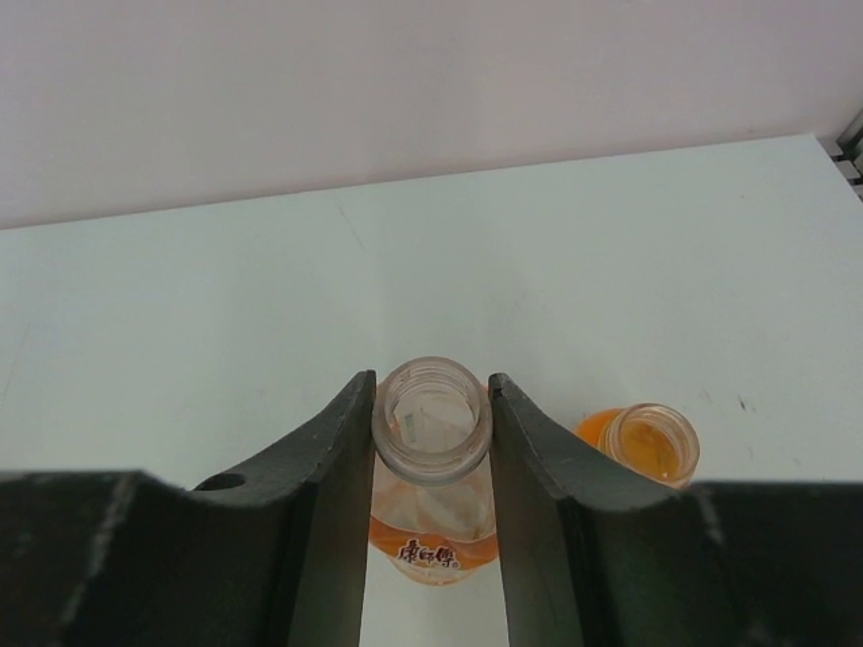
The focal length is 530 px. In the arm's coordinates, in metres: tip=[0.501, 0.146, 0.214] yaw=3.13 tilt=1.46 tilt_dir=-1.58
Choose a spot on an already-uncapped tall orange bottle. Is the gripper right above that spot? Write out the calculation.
Already-uncapped tall orange bottle: at (433, 499)
Spot straight below the gripper: (433, 386)
Error right in the image ≈ -0.001 m
Error up in the image ≈ -0.028 m
Image right, in the arm's axes = (cos(yaw), sin(yaw)) = (cos(3.13), sin(3.13)) = (-1.000, 0.012)
Image up, in the arm's axes = (-sin(yaw), cos(yaw)) = (-0.012, -1.000)
Move = error right · image right + error up · image up = -0.001 · (-1.000, 0.012) + (-0.028) · (-0.012, -1.000) = (0.001, 0.028) m
Goal = tip + move = (0.501, 0.146) + (0.001, 0.028) = (0.502, 0.174) m
Distance to move = √(0.001² + 0.028²) = 0.028 m
Lined up (within 0.02 m)? 0.028 ≥ 0.02, so no
